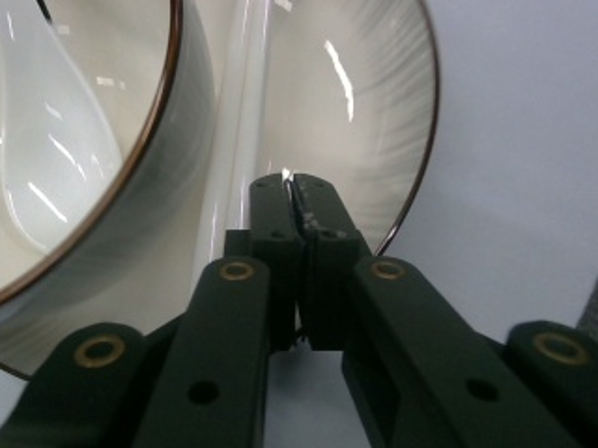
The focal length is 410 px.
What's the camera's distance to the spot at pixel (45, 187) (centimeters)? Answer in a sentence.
The spot at pixel (45, 187) is at a depth of 12.0 cm.
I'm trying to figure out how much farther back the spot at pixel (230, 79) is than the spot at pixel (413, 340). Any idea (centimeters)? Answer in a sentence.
Relative to the camera, the spot at pixel (230, 79) is deeper than the spot at pixel (413, 340) by 6.5 cm.
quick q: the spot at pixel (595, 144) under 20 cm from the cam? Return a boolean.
true
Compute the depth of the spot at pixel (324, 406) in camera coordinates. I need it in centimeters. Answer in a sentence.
The spot at pixel (324, 406) has a depth from the camera of 11.9 cm.
